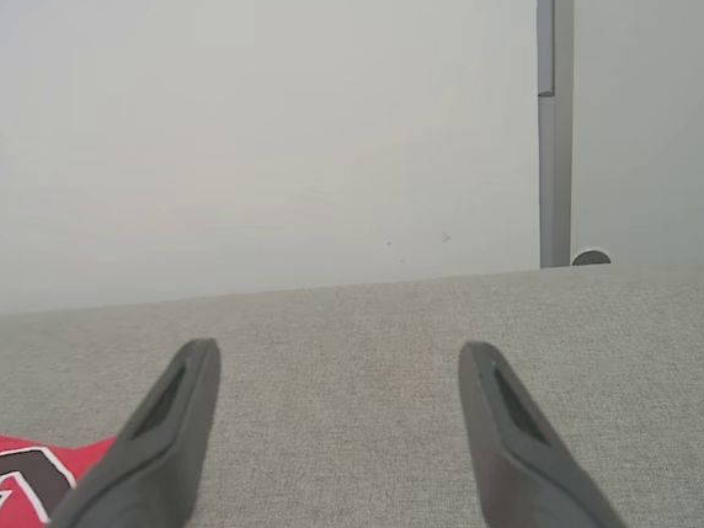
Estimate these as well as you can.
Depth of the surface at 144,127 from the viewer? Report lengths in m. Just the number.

0.662

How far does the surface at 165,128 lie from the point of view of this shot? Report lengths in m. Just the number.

0.661

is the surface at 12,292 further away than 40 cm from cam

Yes

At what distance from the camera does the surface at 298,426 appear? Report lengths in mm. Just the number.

319

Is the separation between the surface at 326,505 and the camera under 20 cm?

No

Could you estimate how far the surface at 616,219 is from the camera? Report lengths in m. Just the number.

0.717

